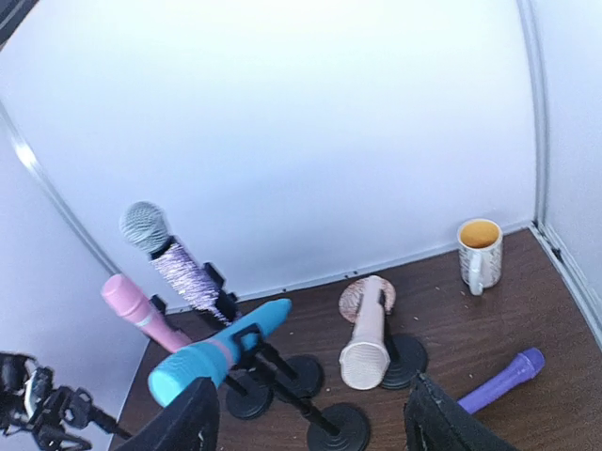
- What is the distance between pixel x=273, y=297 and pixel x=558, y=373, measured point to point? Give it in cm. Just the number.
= 68.1
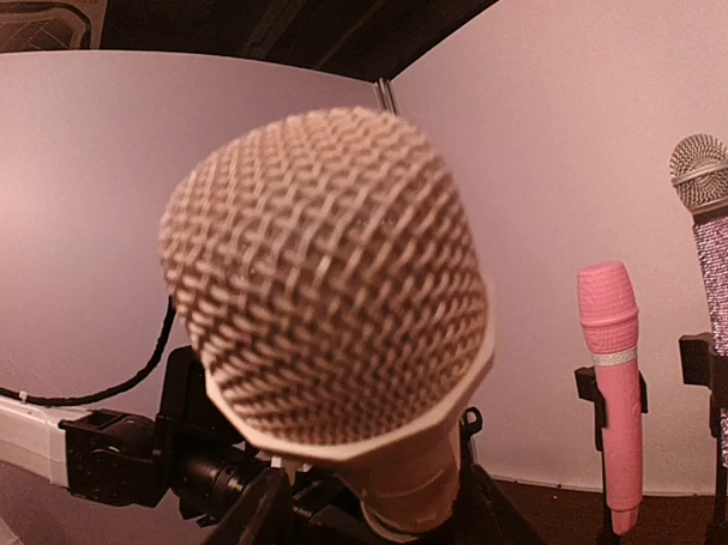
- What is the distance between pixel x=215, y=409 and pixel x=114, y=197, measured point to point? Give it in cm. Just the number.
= 44.9
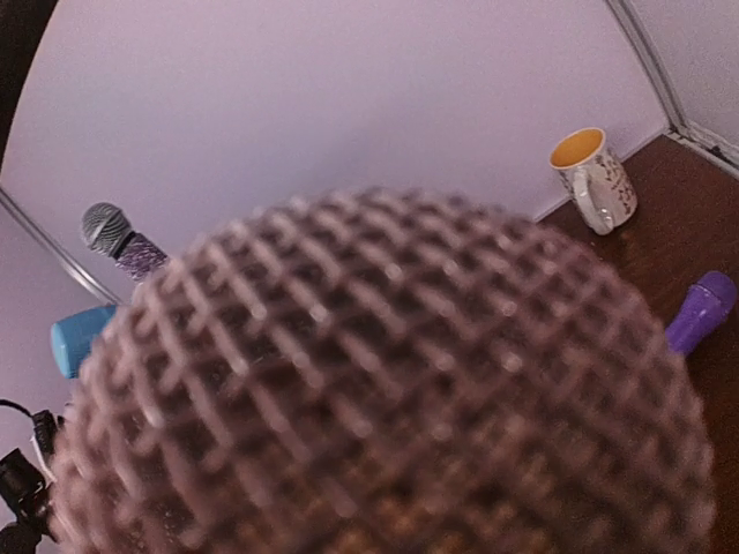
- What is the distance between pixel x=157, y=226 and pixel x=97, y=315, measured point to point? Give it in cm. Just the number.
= 60.5
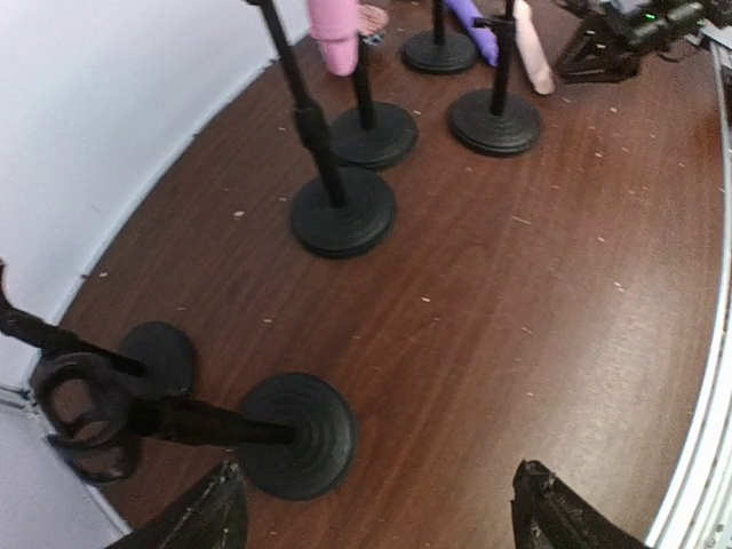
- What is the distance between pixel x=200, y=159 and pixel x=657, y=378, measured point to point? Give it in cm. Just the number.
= 59.9
